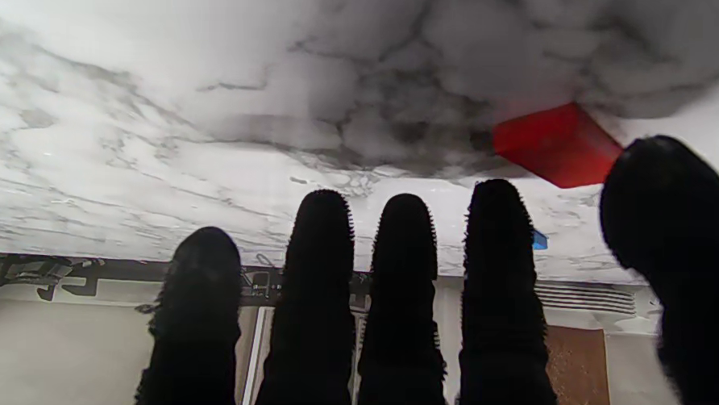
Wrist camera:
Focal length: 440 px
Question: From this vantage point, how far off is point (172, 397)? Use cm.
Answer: The camera is 9.4 cm from point (172, 397).

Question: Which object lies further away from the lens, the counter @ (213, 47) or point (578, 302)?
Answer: Point (578, 302) is farther.

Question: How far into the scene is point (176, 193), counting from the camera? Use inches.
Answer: It's 8.1 in away.

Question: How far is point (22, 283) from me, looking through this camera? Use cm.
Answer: 67.7 cm, roughly.

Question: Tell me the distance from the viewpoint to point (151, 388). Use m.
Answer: Maybe 0.096 m.

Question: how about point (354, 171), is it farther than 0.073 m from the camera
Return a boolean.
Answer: True

